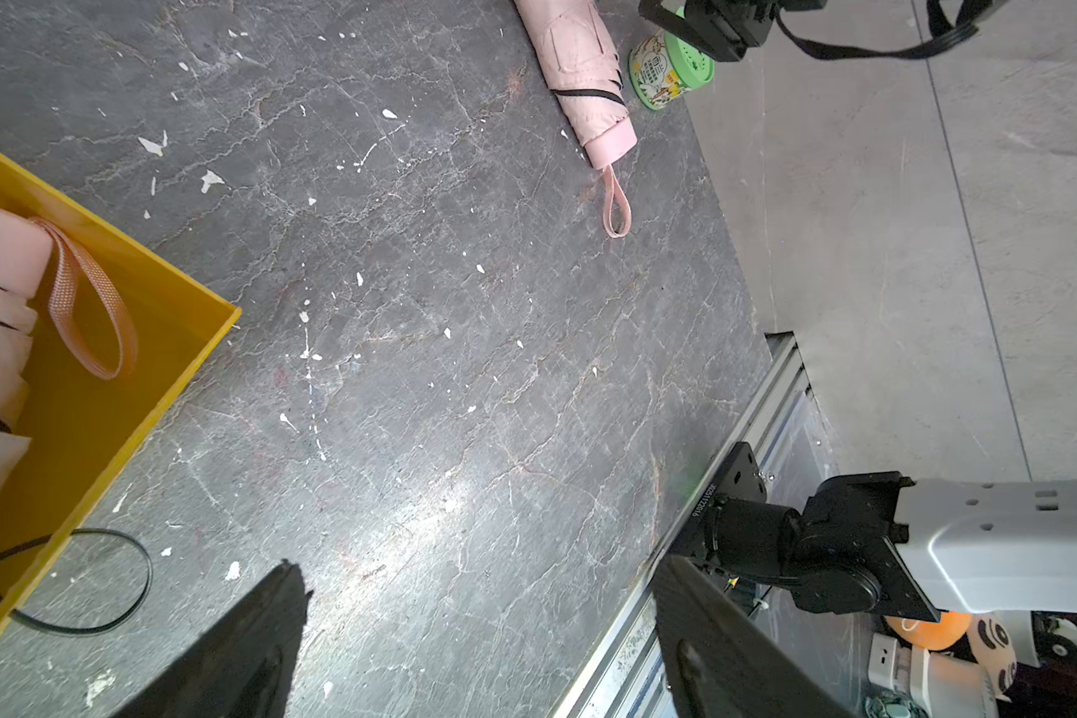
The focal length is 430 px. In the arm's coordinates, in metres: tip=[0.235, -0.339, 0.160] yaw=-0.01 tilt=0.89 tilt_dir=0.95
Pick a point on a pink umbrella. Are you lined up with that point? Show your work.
Pink umbrella: at (577, 55)
Going straight down, the gripper lands at: (311, 512)
Offset right in the image ≈ 0.158 m
Offset up in the image ≈ 0.301 m
Image right, in the arm's axes = (cos(yaw), sin(yaw)) = (cos(-0.01), sin(-0.01)) = (1.000, -0.010)
Image up, in the arm's axes = (-sin(yaw), cos(yaw)) = (0.010, 1.000)
Move = offset right × image right + offset up × image up = 0.158 × (1.000, -0.010) + 0.301 × (0.010, 1.000) = (0.161, 0.299) m
Target = tip + move = (0.235, -0.339) + (0.161, 0.299) = (0.396, -0.040) m
Length of the move = √(0.161² + 0.299²) = 0.340 m
Lined up (within 0.02 m)? 0.340 ≥ 0.02, so no
